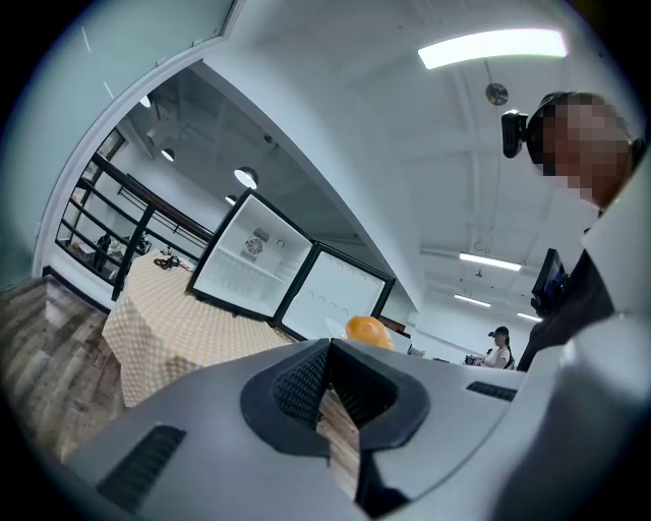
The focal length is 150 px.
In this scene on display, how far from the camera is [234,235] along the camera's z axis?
673mm

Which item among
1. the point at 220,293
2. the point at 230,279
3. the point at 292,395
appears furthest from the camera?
the point at 230,279

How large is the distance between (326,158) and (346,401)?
6.264ft

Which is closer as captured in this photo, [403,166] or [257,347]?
[257,347]

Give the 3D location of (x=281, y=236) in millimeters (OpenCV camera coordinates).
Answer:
(-251, -139, 820)

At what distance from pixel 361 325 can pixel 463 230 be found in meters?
3.754

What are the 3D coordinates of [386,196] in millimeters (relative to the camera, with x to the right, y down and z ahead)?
(984, -1080, 2343)

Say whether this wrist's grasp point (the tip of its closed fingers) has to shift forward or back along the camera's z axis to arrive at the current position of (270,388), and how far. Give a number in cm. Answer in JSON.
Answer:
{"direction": "back", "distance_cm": 6.1}

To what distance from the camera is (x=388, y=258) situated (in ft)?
9.092

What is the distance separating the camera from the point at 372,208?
2190mm

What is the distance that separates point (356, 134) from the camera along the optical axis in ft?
5.622

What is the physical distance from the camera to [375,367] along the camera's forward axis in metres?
0.065

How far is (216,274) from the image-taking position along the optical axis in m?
0.649

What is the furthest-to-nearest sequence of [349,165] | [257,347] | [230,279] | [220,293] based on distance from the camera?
[349,165] > [230,279] > [220,293] > [257,347]

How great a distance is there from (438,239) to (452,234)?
36.9 cm

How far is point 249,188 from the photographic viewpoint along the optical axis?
0.507m

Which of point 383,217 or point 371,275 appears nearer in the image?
point 371,275

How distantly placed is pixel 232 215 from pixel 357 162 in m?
1.930

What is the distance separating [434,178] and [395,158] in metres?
0.757

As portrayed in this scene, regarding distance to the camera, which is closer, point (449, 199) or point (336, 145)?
point (336, 145)

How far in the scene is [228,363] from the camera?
6.2 cm

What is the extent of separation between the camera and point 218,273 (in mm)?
655

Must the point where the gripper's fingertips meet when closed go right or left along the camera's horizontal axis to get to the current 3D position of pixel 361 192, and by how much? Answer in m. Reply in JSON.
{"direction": "right", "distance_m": 0.471}

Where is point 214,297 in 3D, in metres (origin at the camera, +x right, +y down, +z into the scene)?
(-0.425, 0.136, 0.496)

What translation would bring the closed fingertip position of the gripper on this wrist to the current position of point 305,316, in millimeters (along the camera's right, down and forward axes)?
(-99, 187, 532)

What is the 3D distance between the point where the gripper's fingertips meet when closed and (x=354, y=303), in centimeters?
55.5

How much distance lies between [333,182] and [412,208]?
2.145m
